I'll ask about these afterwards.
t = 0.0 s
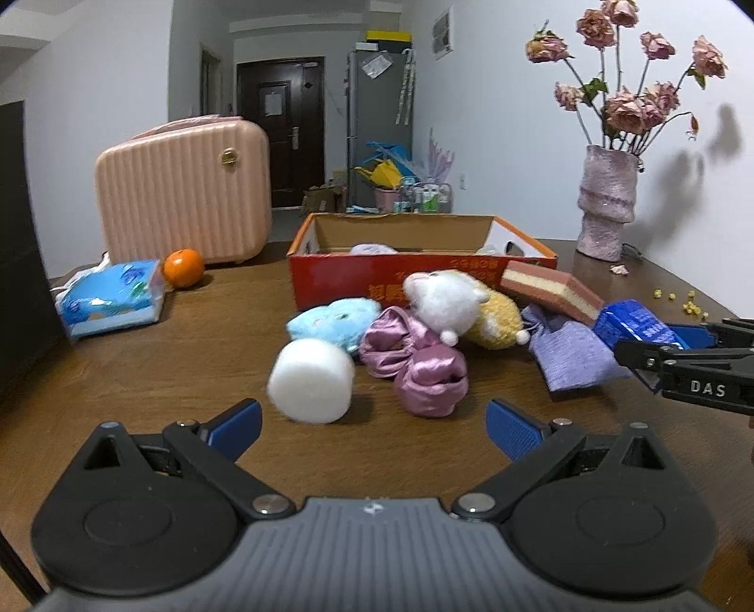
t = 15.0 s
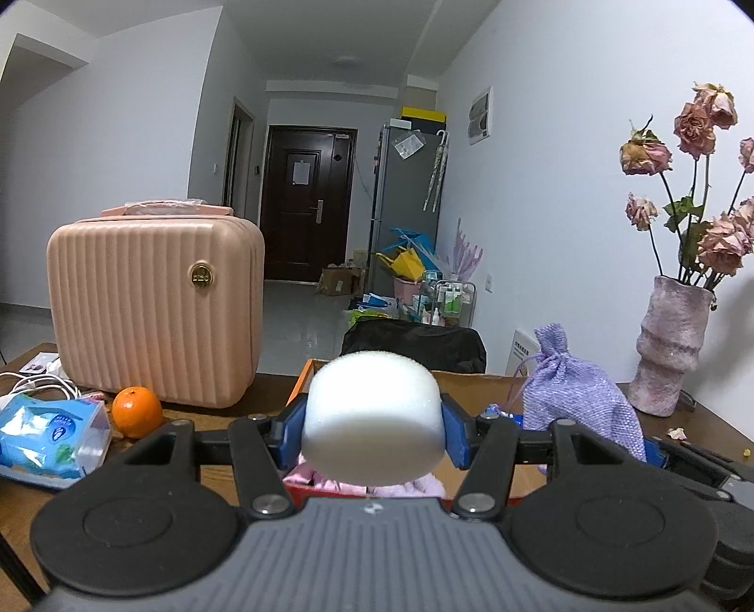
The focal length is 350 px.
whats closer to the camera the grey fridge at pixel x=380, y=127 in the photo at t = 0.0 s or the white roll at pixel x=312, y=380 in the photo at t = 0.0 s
the white roll

